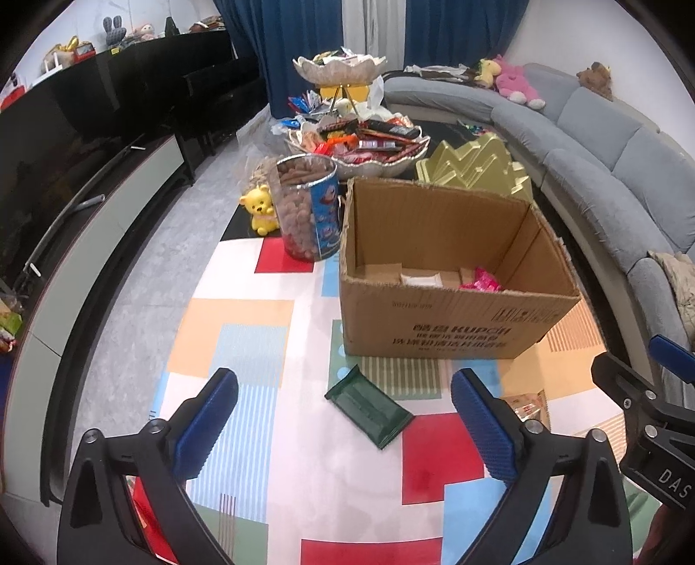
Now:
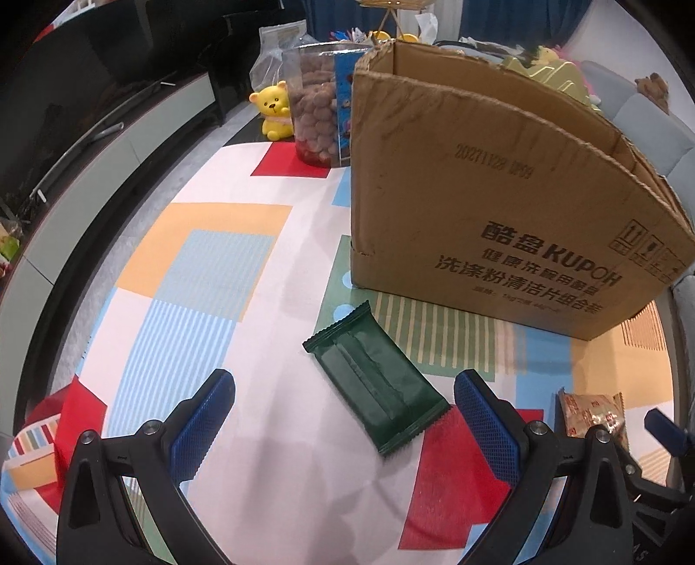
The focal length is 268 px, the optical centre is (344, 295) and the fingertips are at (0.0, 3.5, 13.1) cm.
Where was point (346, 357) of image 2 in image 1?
[350, 398]
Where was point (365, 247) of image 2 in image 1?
[352, 338]
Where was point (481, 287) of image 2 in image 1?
[422, 348]
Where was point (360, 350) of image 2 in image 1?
[357, 393]
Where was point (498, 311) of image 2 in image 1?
[439, 355]
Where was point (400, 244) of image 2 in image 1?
[370, 336]
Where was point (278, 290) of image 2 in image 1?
[299, 364]
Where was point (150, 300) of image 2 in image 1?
[204, 380]
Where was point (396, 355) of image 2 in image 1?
[378, 393]
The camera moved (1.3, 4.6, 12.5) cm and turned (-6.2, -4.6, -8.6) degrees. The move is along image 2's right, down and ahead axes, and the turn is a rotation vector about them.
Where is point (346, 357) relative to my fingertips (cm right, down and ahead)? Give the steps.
Same point in image 1: (350, 398)
Lens distortion: too large to triangulate
Depth by eye ≈ 16.7 cm
Right of the camera = (x − centre x) × depth ÷ focal length = (346 − 344) × 16.7 ÷ 268 = 0.1 cm
Down from the camera = (y − centre y) × depth ÷ focal length = (357 − 295) × 16.7 ÷ 268 = 3.9 cm
From the fingertips = (right, down, depth) − fingertips = (0.1, 3.9, 16.7) − (0.0, 3.5, 13.1) = (0.1, 0.4, 3.6) cm
Is that point where the fingertips would close? no
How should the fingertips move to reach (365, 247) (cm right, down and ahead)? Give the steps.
Same point in image 1: (352, 338)
Lens distortion: small
Corrected for the turn = (352, 338) rotated by (6.2, 4.6, 8.6) degrees = (369, 311)
Parallax in y = 311 − 247 = 64 px
Pixels from centre = 311 − 295 = 16 px
Depth = (focal length × move down − pixels from centre × move ahead) ÷ parallax = (268 × 4.6 − 16 × 12.5) ÷ 64 = (1232.8 − 200) ÷ 64 = 1032.8 ÷ 64 = 16.1 cm
Right of the camera = (x − centre x) × depth ÷ focal length = (365 − 344) × 16.1 ÷ 268 = 1.3 cm
Down from the camera = (y − centre y) × depth ÷ focal length = (247 − 295) × 16.1 ÷ 268 = -2.9 cm
From the fingertips = (right, down, depth) − fingertips = (1.3, -2.9, 16.1) − (0.0, 3.5, 13.1) = (1.3, -6.4, 3.0) cm
Is that point where the fingertips would close? no
